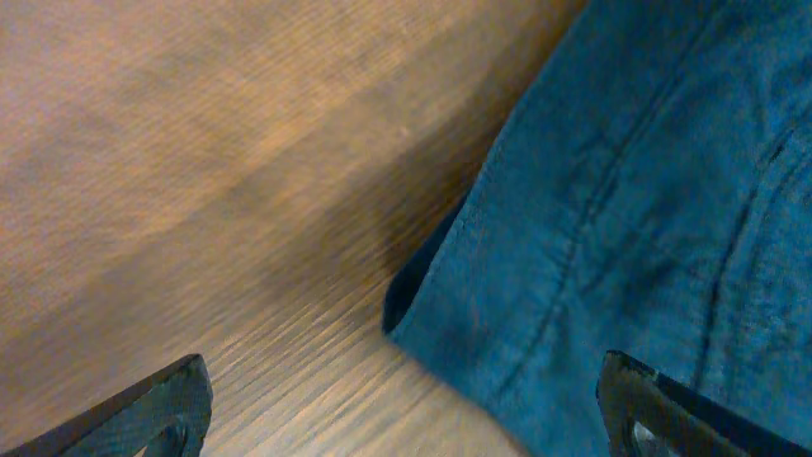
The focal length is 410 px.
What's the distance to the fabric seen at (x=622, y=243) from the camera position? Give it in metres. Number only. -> 0.158
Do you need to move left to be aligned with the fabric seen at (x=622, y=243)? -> No
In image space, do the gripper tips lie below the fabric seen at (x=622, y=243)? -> Yes
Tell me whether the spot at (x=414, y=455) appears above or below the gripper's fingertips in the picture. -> Below
